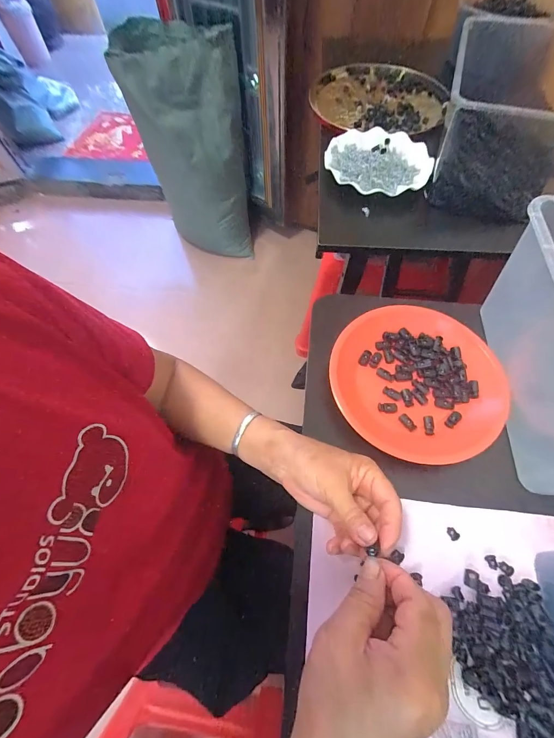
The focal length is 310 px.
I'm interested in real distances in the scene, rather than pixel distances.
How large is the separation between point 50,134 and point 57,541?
2.604 meters

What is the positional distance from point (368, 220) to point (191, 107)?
1015mm

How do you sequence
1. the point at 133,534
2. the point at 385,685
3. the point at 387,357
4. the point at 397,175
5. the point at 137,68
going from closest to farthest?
the point at 385,685
the point at 133,534
the point at 387,357
the point at 397,175
the point at 137,68

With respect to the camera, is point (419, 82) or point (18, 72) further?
point (18, 72)

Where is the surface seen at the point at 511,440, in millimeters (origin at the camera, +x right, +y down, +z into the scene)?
(256, 78, 332)

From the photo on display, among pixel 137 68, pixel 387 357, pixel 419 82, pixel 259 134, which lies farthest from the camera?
pixel 259 134

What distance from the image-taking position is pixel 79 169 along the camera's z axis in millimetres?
1713

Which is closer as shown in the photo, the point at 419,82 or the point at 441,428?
the point at 441,428

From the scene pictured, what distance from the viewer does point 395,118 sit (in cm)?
64.3

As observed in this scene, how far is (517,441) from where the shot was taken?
33.2 cm

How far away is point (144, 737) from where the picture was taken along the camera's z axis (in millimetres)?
812

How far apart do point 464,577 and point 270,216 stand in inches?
65.42

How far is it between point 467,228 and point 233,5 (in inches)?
38.62

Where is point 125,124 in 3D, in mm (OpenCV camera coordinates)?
(-982, -1588, 2014)

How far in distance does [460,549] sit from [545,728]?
4.86 inches

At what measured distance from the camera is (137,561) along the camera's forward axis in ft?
0.936

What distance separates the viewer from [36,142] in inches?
75.07

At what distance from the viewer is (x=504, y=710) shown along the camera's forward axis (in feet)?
0.784

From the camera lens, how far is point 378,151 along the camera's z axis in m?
0.566

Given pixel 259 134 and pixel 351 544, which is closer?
pixel 351 544

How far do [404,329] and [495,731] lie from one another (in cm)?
37.2

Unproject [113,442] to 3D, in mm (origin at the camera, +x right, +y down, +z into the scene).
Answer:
(-136, 61, 253)

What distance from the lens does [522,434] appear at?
0.337 metres
